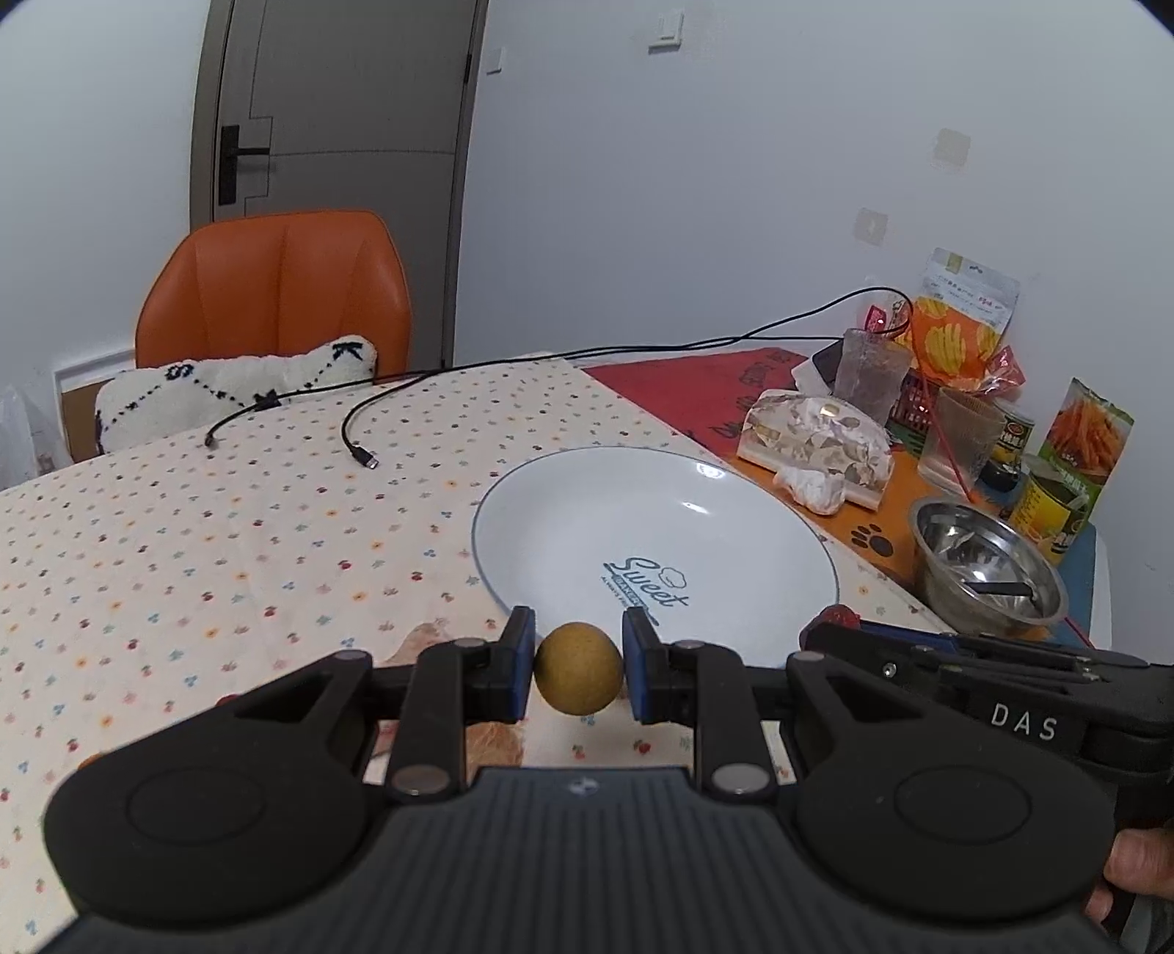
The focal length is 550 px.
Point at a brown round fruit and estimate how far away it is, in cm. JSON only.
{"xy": [577, 660], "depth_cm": 14.0}
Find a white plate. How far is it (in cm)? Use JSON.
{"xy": [585, 534], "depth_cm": 34.4}
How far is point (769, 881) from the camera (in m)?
0.042
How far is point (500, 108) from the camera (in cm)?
134.1
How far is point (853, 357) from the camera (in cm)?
48.8
